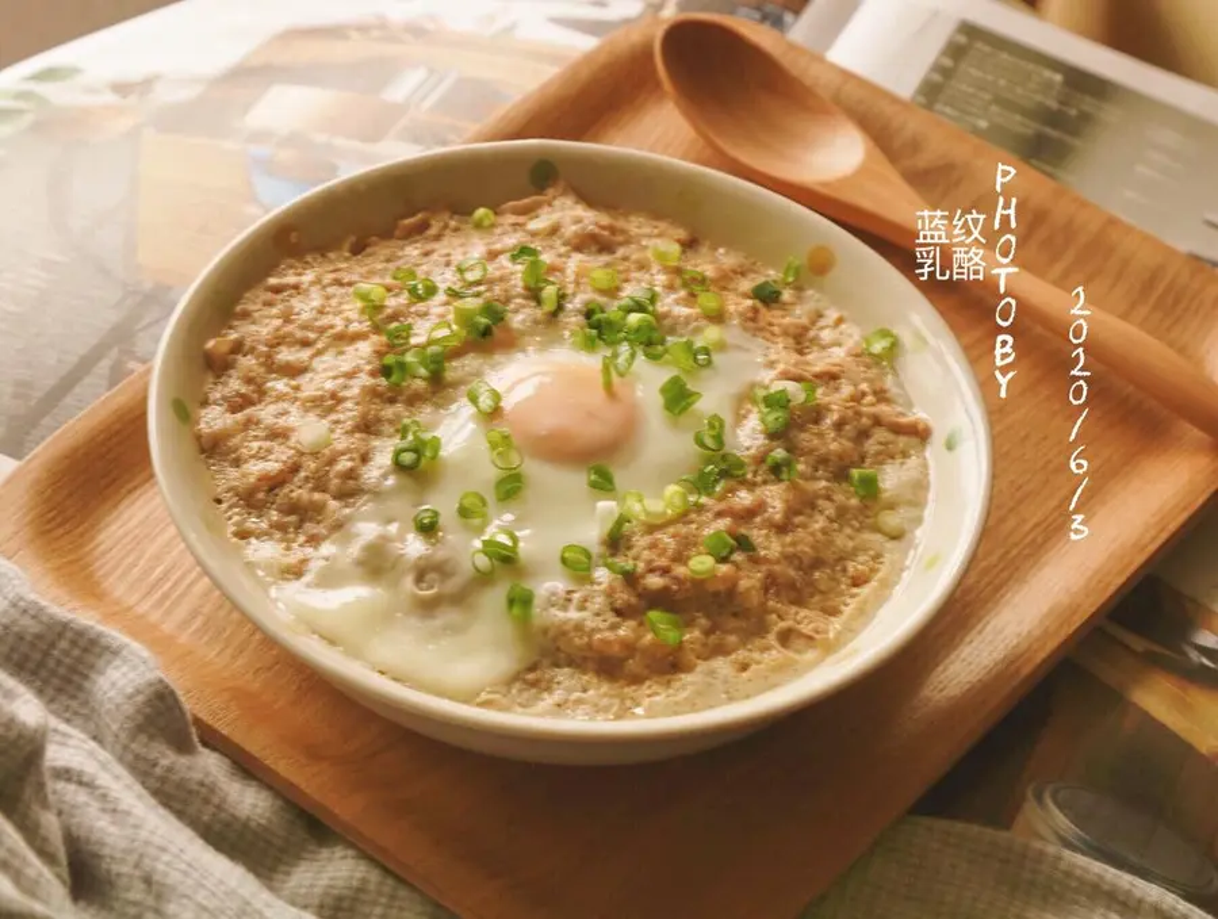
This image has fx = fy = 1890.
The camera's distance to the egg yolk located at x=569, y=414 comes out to 43 cm.
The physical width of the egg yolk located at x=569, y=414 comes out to 3 cm.
